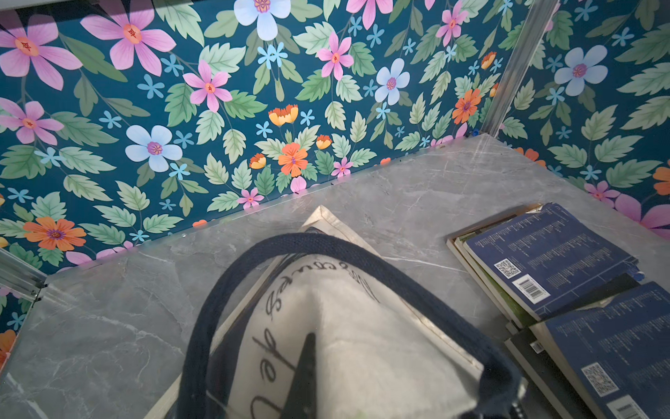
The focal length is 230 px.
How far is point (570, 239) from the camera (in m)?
0.38
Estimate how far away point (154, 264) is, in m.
0.49
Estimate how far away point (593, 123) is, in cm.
50.6
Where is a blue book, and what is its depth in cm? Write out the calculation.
Pixel: (548, 259)
Edge pixels: (529, 212), (575, 299)
Span in pixels = √((575 − 529)² + (299 − 212)²) = 98 px
True span ≈ 14.6 cm
Depth = focal length × true span ÷ span in pixels = 230 × 14.6 ÷ 98 = 34.3 cm
